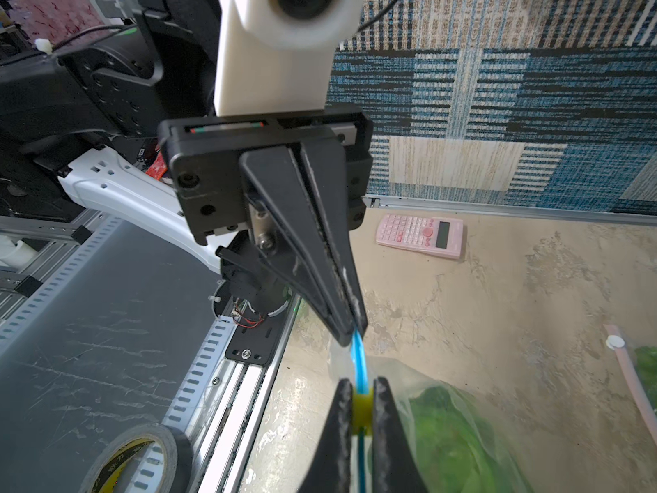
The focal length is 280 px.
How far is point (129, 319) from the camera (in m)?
0.467
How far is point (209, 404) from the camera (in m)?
0.380
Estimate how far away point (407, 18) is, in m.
0.418
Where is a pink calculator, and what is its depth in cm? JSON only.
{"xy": [428, 235], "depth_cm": 51.1}
